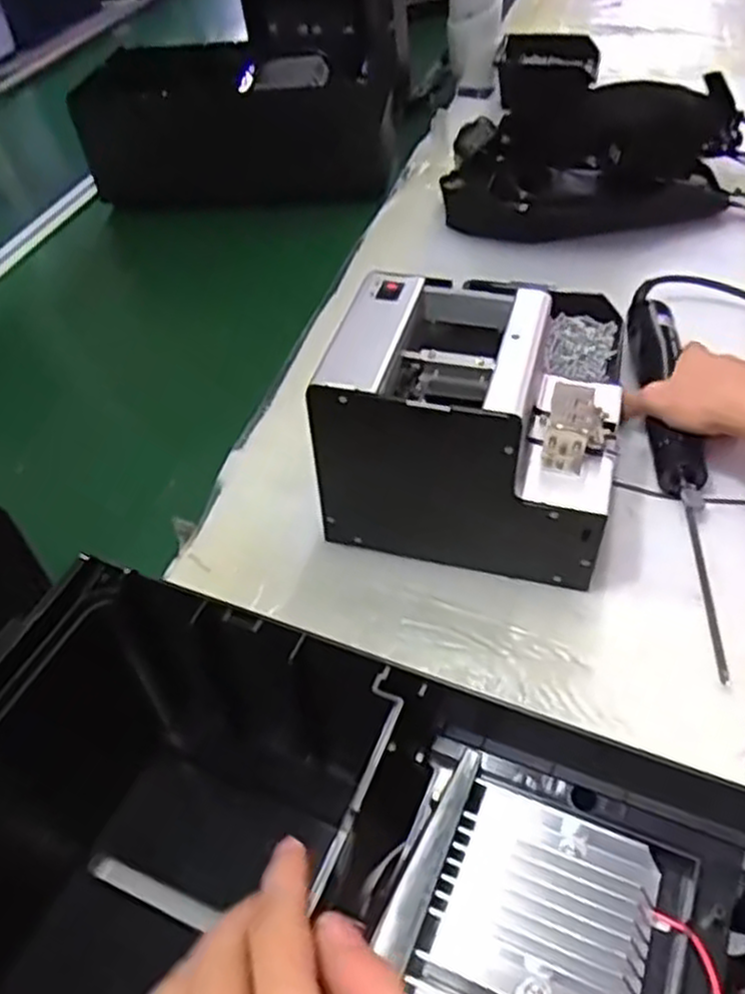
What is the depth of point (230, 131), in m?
0.873
